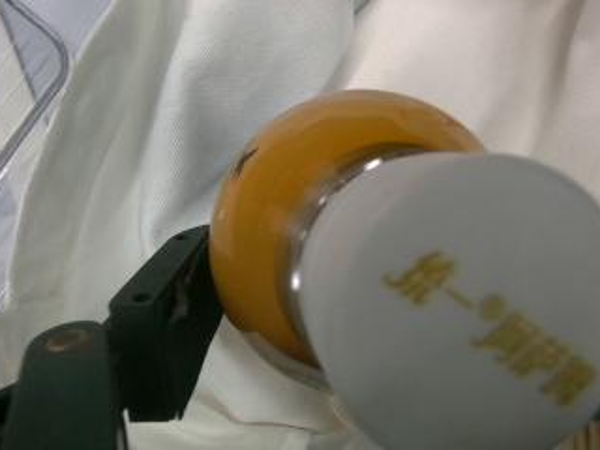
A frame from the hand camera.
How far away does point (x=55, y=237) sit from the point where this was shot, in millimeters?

It's about 133 mm away.

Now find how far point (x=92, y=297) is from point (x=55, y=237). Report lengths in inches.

1.7 in or so.

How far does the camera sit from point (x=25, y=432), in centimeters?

5.2 cm, roughly.

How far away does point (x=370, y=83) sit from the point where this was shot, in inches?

Roughly 7.6 in.

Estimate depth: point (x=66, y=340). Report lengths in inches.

Depth: 2.7 in.

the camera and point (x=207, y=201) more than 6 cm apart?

Yes

